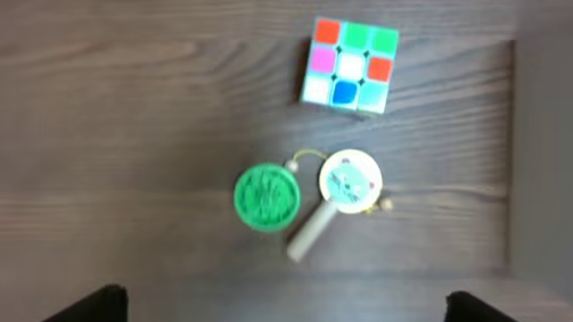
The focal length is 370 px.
Q: You're trying to reach the colourful puzzle cube. Move left or right? Tell me briefly.
A: Right, no doubt.
Q: Is the gripper more to the left than the green round toy is? (Y/N)
A: N
Q: Tell me the distance from the viewpoint to the green round toy. Tell me briefly.
A: 28.6 cm or so.
Q: How far into the scene is the colourful puzzle cube, counting from the camera? Tell me briefly.
A: That's 24.1 cm.
